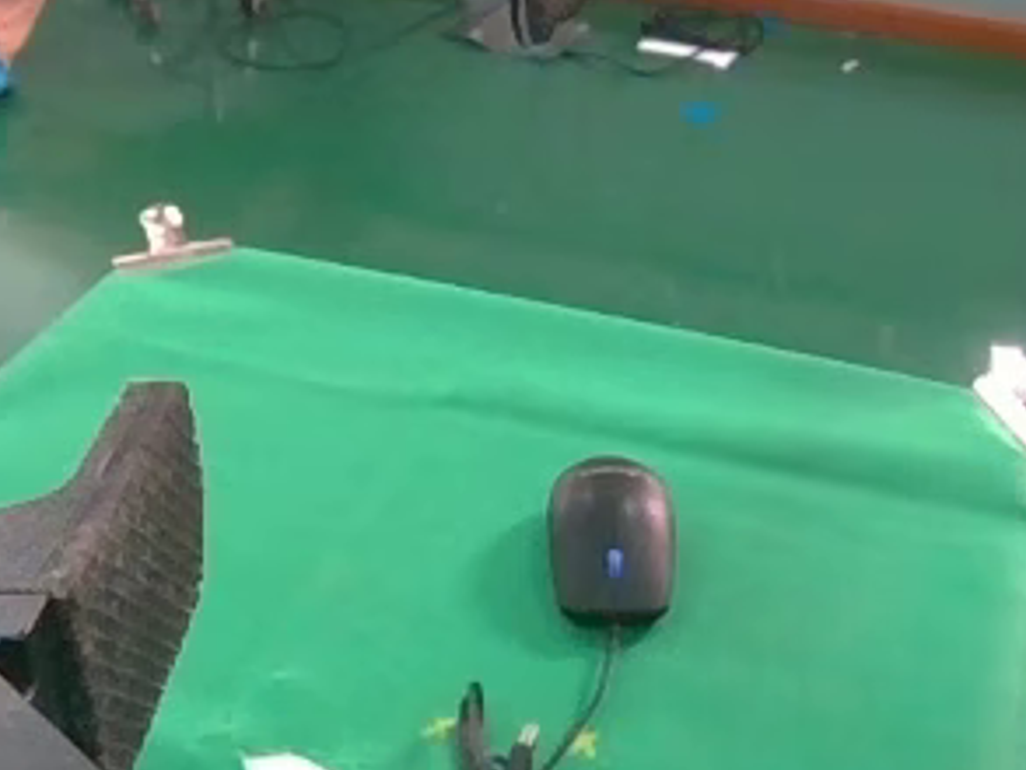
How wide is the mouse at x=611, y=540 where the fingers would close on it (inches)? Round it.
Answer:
Close to 2 in.
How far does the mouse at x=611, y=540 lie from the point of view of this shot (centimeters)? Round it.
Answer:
Close to 70 cm.
